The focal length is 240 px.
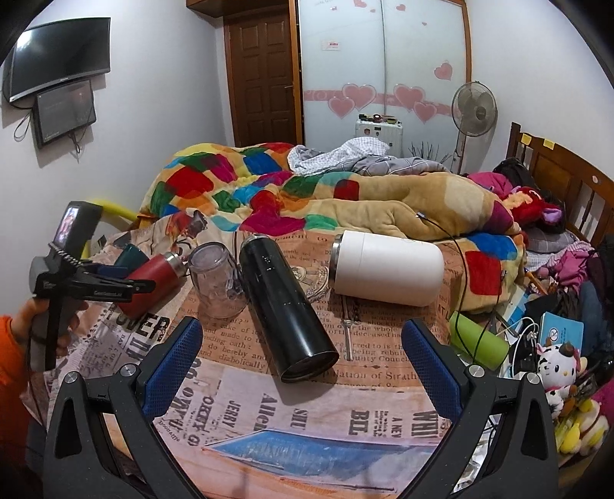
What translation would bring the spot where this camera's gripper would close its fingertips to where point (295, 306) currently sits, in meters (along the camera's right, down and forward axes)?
(-0.005, 0.017, 0.110)

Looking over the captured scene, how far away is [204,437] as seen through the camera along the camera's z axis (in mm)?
179

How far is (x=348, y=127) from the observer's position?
1.814m

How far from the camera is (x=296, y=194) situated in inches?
29.57

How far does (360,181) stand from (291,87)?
2168 millimetres

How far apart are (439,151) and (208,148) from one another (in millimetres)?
1891

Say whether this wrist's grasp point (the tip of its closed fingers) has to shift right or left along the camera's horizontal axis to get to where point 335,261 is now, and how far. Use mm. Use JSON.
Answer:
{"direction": "right", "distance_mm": 41}

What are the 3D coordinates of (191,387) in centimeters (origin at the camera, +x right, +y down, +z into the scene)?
(-12.6, 15.6, 22.3)

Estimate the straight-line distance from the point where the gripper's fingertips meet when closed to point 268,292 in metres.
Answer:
0.135

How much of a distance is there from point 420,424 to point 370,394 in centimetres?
6.7

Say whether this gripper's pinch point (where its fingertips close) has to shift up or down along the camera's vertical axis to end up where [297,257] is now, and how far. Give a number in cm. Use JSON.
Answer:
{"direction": "up", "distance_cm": 2.8}

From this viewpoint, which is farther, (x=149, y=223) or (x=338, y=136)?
(x=338, y=136)

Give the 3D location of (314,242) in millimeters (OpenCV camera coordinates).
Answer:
(32, -25, 523)

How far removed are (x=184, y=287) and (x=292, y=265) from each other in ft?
0.765

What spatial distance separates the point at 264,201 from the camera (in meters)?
0.696

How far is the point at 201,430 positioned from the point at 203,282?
0.573 feet

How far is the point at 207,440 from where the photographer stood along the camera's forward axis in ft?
0.577

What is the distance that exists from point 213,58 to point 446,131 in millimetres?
2569

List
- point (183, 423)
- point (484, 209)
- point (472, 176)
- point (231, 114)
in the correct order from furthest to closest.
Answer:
point (231, 114) → point (472, 176) → point (484, 209) → point (183, 423)

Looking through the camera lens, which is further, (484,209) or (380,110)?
(380,110)

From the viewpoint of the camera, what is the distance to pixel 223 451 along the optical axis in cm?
16.8

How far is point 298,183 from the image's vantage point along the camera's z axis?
0.778 metres

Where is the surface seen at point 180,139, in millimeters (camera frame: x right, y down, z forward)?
(-1066, -1016, 1749)

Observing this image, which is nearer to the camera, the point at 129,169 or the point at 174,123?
the point at 129,169

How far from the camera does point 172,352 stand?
82 millimetres

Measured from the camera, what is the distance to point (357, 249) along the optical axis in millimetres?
266

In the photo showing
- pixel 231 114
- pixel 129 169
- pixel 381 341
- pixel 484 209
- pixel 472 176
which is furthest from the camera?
pixel 231 114
